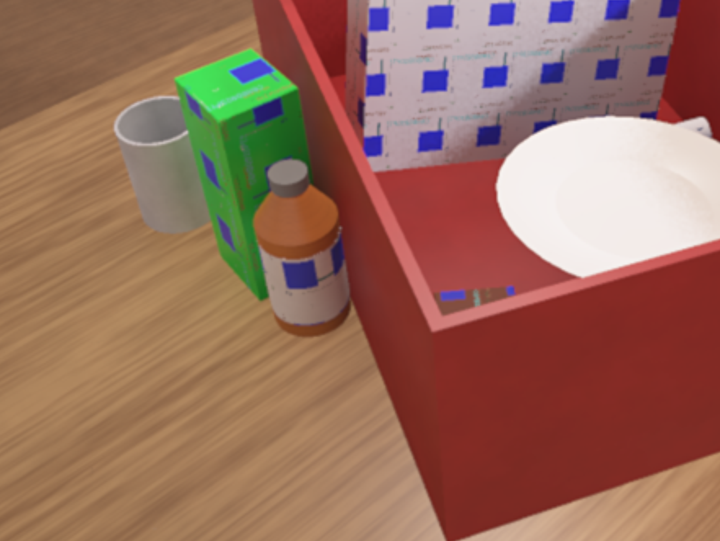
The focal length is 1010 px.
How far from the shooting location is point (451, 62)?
85.3 cm

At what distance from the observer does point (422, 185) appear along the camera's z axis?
0.98m

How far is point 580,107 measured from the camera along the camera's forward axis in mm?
916

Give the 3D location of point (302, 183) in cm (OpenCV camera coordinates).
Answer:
(-4.3, -6.6, 77.1)

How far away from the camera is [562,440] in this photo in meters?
0.66

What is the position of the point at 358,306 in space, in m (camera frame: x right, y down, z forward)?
(-0.001, 0.030, 0.845)

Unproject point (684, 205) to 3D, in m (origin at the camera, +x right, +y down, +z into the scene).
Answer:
(0.240, -0.048, 0.727)

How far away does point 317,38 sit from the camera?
109.2cm

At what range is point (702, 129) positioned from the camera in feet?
2.80

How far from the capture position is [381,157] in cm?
88.2

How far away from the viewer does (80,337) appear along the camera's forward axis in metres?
0.88

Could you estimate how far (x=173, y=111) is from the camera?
958 millimetres
